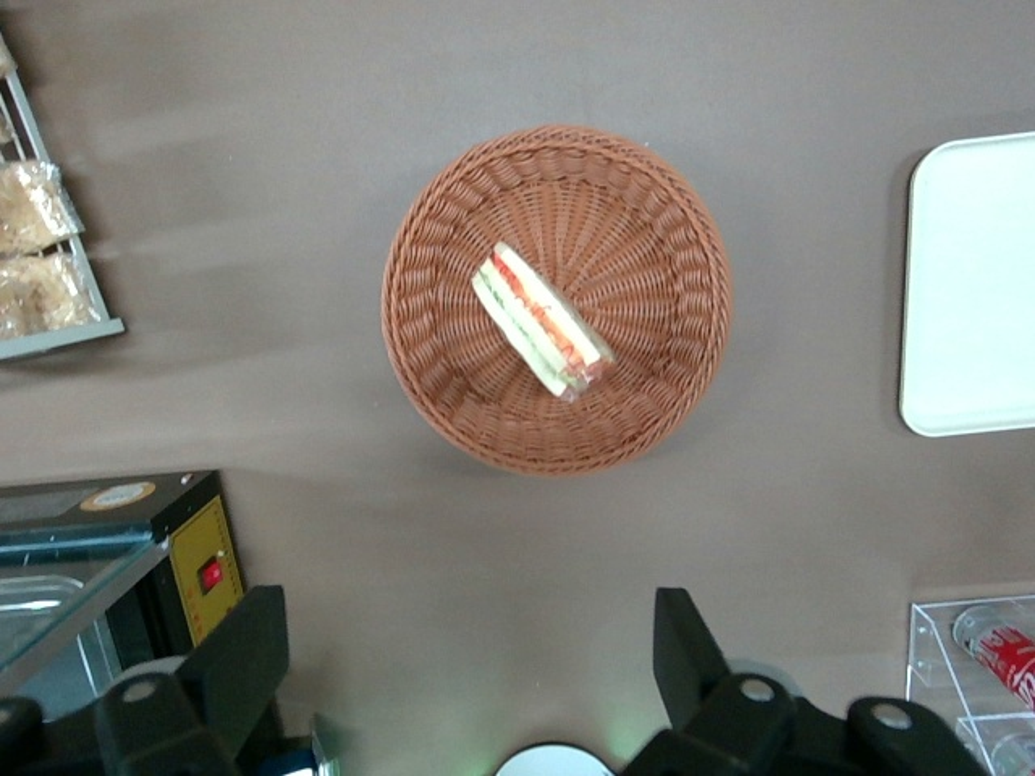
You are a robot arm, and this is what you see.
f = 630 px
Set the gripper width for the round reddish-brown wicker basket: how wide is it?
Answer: 29.0cm
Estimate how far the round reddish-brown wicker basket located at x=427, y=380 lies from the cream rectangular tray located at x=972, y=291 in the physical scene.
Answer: 50.2cm
